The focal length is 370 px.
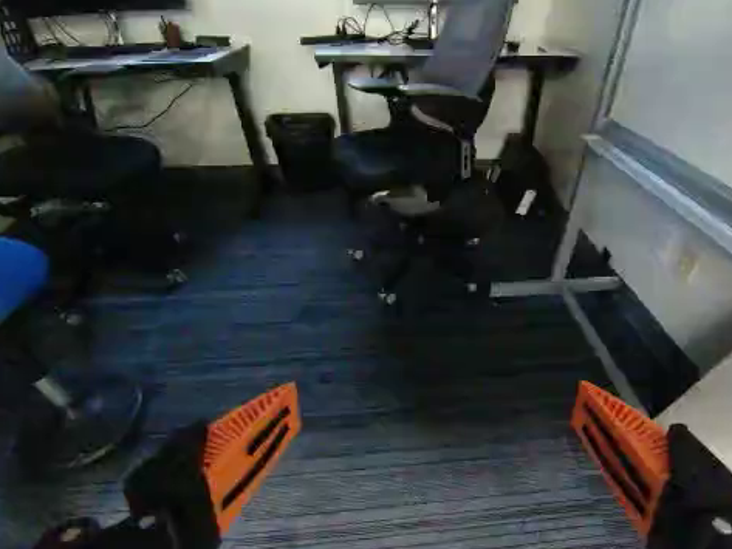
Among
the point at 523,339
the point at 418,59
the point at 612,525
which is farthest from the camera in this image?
the point at 418,59

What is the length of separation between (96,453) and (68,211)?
830mm

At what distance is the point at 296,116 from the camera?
2.37m

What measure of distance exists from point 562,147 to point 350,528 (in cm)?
202.9

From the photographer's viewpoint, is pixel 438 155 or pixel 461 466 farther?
pixel 438 155

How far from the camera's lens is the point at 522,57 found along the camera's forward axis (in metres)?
1.77

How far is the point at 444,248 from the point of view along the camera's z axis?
70.51 inches

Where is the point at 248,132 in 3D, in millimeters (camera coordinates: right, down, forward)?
(-656, -808, 2342)

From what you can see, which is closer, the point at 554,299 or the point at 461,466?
the point at 461,466

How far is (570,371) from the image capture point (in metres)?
1.14

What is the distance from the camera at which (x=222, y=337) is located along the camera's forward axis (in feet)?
4.80

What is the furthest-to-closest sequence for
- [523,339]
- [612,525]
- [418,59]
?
[418,59] > [523,339] > [612,525]

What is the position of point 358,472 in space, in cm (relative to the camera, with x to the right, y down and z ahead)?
(-2.2, 54.1, 97.5)

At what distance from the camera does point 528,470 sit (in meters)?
0.91

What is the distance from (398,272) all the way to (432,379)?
22.64 inches

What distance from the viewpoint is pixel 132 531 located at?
104 mm

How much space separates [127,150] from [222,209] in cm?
73.9

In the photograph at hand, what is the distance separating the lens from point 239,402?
3.983 ft

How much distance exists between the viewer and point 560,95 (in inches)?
76.43

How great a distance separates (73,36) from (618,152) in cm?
274.0

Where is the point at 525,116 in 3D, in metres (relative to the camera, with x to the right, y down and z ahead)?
(0.998, -0.990, 2.267)

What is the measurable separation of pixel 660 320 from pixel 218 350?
1.58m

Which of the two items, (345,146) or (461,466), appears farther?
(345,146)
